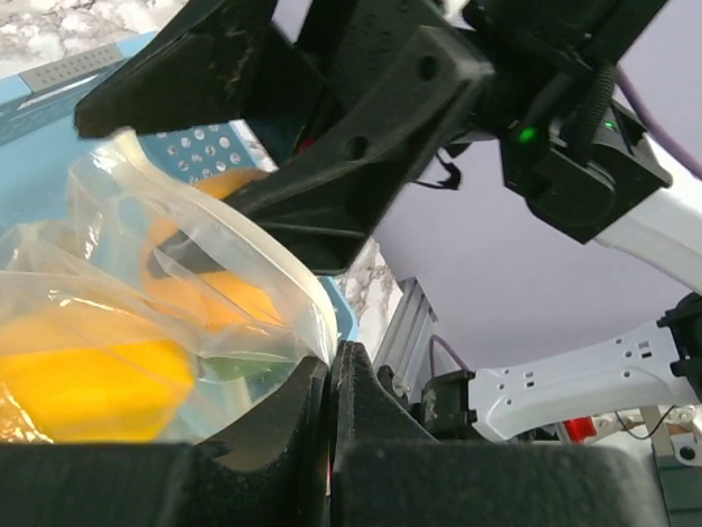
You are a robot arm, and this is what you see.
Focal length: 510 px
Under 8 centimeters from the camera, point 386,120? No
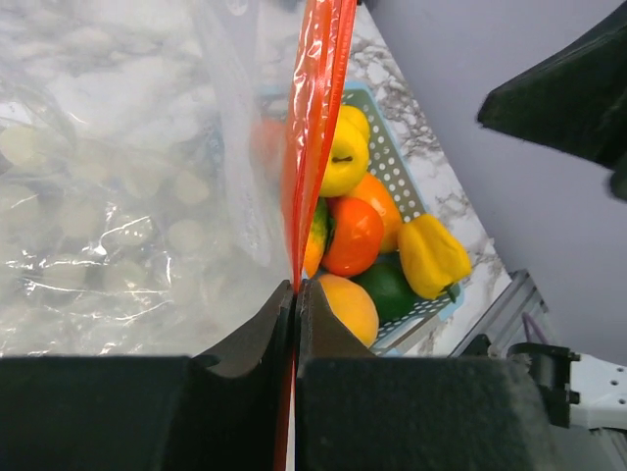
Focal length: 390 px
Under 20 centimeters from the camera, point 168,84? No
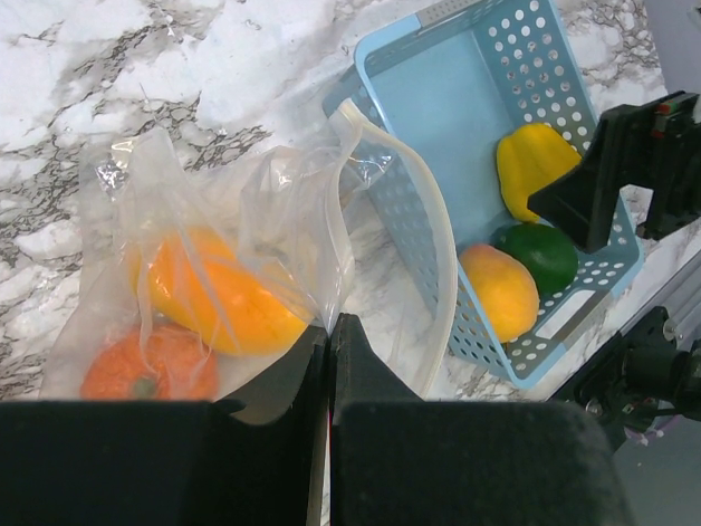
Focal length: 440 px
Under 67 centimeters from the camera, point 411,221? Yes
